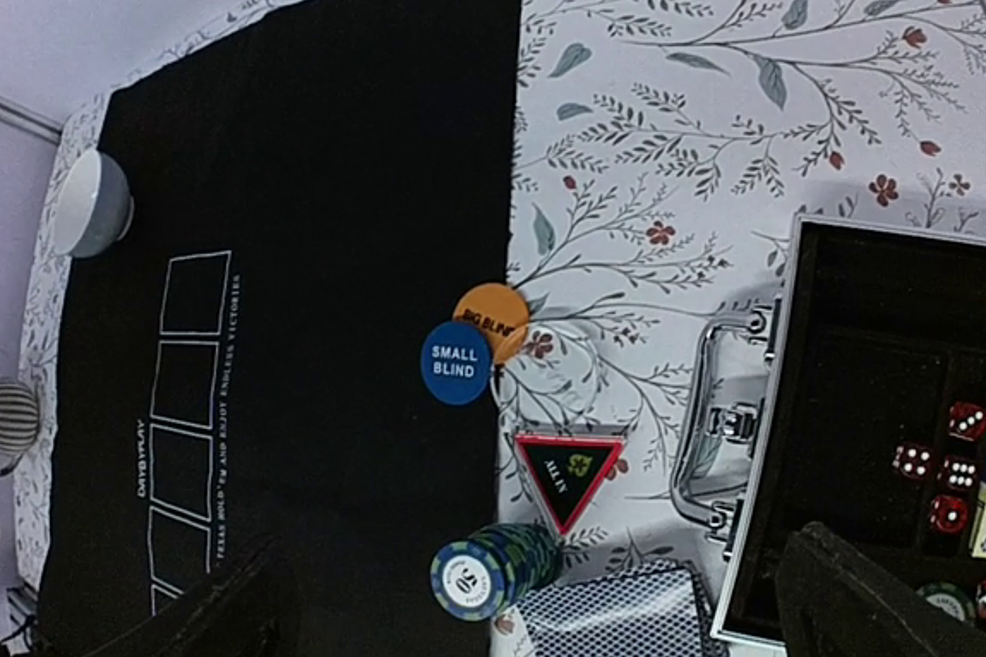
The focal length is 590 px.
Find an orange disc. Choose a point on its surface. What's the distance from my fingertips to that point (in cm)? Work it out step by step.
Where the fingertips would meet: at (538, 570), depth ≈ 9.3 cm
Orange disc: at (491, 307), depth ≈ 33.8 cm
Forward = object depth - fingertip depth = 33.8 - 9.3 = 24.5 cm
Right of the fingertips ≈ -2.4 cm
Down from the fingertips ≈ -3.1 cm
Distance = √(forward² + right² + down²) = √(24.5² + (-2.4)² + (-3.1)²) = 24.8 cm
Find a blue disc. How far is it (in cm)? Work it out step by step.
Position in the image: (456, 350)
Opposite edges: (451, 404), (460, 324)
Apparent size = √((460 - 451)² + (404 - 324)²) = 81 px
Physical size ≈ 4.7 cm
Depth = focal length · physical size / apparent size = 590 · 4.7 / 81 = 34.2 cm
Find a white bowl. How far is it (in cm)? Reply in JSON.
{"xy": [95, 206], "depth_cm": 46.0}
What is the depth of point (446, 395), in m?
0.336
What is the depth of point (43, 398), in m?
0.552
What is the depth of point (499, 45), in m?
0.386
